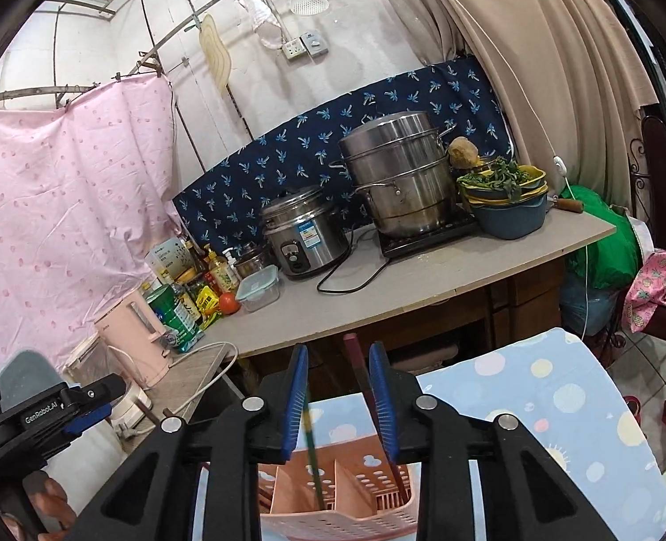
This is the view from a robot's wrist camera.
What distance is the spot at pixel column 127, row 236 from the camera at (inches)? Estimated at 33.6 in.
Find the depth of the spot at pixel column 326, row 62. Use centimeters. About 91.5 cm from the camera.
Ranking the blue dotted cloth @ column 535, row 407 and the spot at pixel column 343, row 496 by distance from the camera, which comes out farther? The blue dotted cloth @ column 535, row 407 sits farther back.
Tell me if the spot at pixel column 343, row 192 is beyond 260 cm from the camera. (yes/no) No.
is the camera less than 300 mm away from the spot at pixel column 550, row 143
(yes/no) No.
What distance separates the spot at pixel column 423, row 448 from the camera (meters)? About 0.060 m from the camera.
